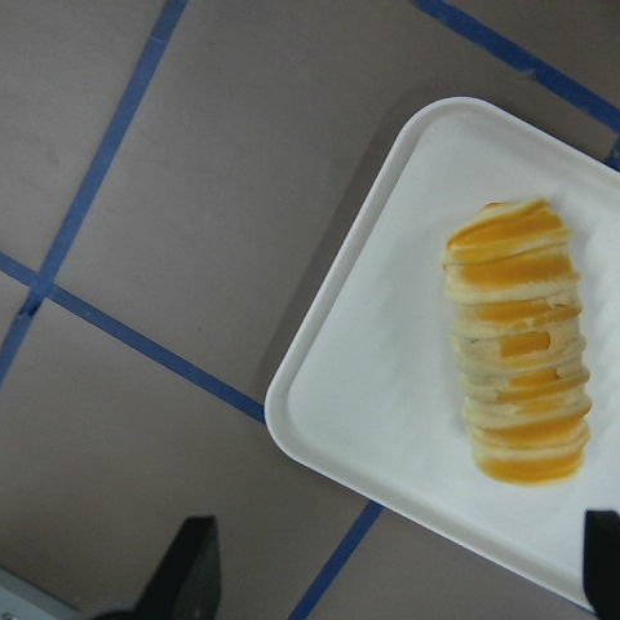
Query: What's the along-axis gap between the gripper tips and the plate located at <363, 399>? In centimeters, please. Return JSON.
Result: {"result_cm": 18.7}
